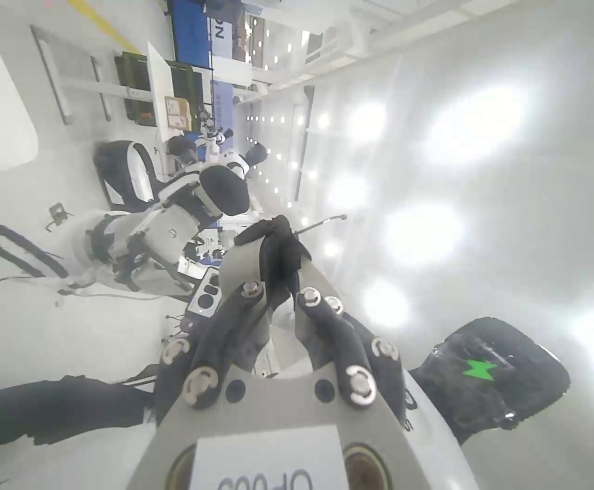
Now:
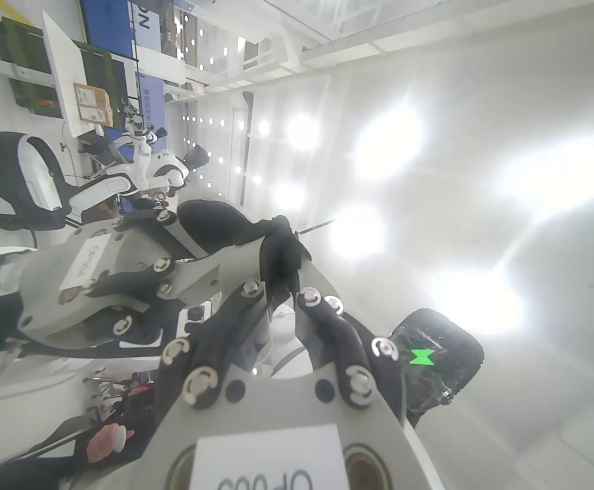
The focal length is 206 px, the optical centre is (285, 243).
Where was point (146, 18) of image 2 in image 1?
[221, 29]
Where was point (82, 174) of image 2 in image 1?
[167, 172]
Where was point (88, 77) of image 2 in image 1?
[175, 90]
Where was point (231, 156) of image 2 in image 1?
[289, 152]
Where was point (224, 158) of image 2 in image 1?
[282, 155]
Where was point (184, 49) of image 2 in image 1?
[252, 52]
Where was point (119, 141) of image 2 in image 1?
[195, 143]
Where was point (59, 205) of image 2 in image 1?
[152, 197]
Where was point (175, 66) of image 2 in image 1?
[243, 70]
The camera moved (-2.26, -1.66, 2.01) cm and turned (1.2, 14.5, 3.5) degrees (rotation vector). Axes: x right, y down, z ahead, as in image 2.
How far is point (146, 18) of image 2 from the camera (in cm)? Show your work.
Same point in image 1: (221, 29)
Lens distortion: small
Corrected for the turn = (221, 29) rotated by (-1.2, -14.5, -3.5) degrees = (145, 17)
Parallax in x = 145 − 146 = -1 px, too small to triangulate
Depth by eye ≈ 419.6 cm
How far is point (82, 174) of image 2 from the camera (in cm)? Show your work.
Same point in image 1: (167, 172)
Lens distortion: small
Corrected for the turn = (167, 172) rotated by (-1.2, -14.5, -3.5) degrees = (80, 173)
Parallax in x = 80 − 82 = -2 px, too small to triangulate
Depth by eye ≈ 313.4 cm
